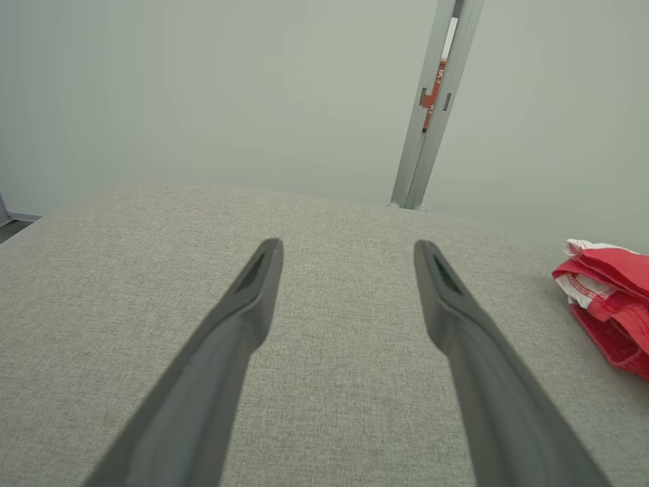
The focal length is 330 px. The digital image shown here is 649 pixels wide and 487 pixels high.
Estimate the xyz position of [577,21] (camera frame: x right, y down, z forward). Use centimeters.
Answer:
(47.5, -41.8, 56.4)

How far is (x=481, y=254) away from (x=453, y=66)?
446 mm

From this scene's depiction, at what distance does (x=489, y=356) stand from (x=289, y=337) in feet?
0.638

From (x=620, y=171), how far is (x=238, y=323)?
962mm

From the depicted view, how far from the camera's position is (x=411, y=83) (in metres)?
0.645

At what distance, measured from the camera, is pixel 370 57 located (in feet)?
2.050

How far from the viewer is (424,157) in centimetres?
72.6

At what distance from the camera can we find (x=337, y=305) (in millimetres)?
277

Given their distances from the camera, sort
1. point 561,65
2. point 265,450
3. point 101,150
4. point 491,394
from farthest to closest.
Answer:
point 101,150
point 561,65
point 265,450
point 491,394

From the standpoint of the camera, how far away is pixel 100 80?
0.681m

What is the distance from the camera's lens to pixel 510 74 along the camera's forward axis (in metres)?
0.622

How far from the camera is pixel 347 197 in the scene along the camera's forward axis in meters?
0.788

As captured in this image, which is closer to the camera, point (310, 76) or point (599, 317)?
point (599, 317)

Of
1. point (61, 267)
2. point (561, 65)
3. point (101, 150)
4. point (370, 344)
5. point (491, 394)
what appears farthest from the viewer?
point (101, 150)

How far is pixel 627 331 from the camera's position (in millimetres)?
240

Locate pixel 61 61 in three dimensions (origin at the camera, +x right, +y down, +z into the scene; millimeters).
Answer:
(-544, -376, 664)

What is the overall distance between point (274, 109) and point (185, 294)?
530 millimetres

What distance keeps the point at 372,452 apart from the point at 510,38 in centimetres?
72.7

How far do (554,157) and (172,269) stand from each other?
795 millimetres

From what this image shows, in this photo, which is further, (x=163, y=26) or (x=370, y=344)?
(x=163, y=26)

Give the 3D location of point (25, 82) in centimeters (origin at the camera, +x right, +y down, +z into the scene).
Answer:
(-64.4, -34.5, 69.1)

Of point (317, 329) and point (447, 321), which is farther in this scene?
point (317, 329)

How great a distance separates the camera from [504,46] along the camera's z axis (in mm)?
597
